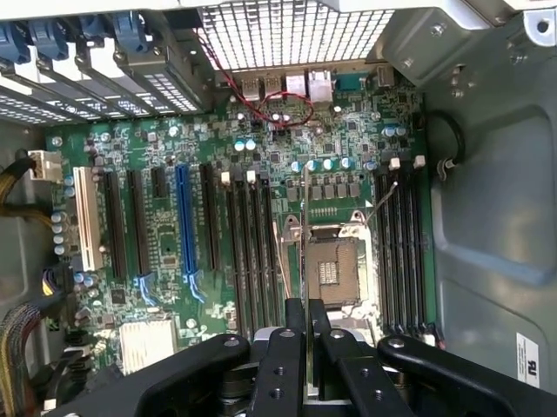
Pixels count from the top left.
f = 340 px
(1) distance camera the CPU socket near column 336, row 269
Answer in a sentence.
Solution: The CPU socket near column 336, row 269 appears at a camera distance of 11.6 inches.
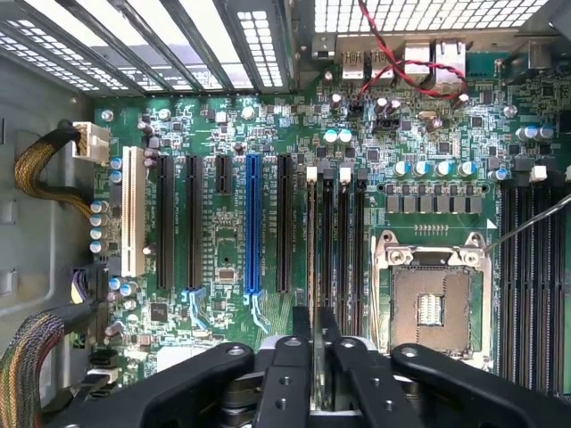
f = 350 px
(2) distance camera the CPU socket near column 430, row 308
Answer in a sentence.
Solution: The CPU socket near column 430, row 308 appears at a camera distance of 9.0 inches.
